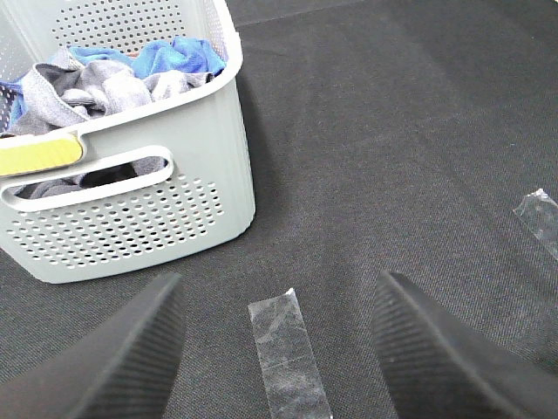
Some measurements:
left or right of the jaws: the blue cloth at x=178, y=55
Left.
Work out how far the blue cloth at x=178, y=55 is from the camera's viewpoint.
19.7 in.
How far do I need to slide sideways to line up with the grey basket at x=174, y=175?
Left by 3.0 in.
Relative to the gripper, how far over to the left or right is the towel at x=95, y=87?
Left by 7.0 in.
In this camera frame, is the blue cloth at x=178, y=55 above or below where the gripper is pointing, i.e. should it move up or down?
Up.
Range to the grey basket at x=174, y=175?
13.2 in.
